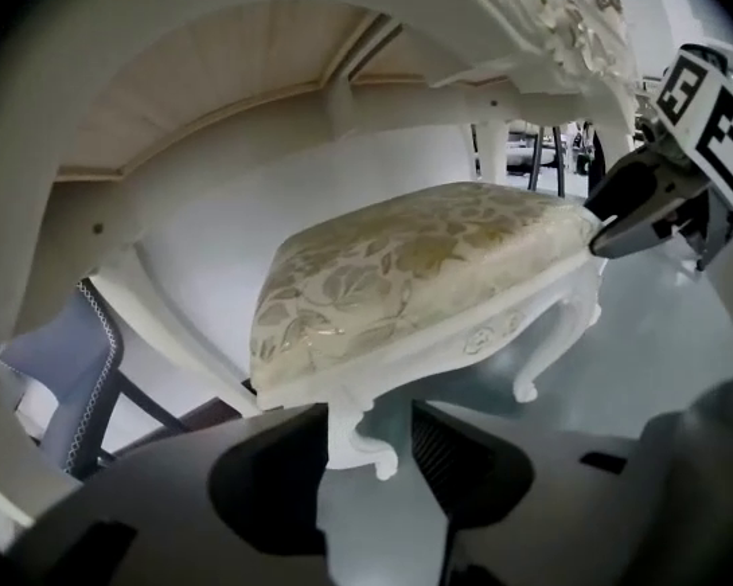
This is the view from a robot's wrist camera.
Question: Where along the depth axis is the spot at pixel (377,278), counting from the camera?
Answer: Approx. 0.110 meters.

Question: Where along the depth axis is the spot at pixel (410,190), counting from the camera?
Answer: Approx. 0.505 meters.

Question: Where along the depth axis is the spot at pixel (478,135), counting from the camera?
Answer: Approx. 0.449 meters.

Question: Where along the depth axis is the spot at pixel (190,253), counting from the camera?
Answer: Approx. 0.337 meters.

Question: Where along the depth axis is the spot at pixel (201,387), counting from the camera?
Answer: Approx. 0.408 meters.

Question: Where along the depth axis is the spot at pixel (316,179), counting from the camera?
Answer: Approx. 0.399 meters.

